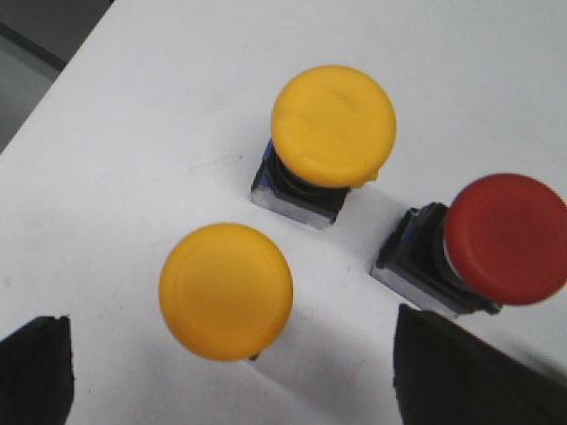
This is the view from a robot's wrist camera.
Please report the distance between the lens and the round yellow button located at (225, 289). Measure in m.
0.144 m
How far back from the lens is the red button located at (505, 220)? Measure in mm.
150 mm
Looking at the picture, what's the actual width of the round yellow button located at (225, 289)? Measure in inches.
1.5 in
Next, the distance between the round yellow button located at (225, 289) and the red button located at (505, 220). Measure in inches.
3.3 in
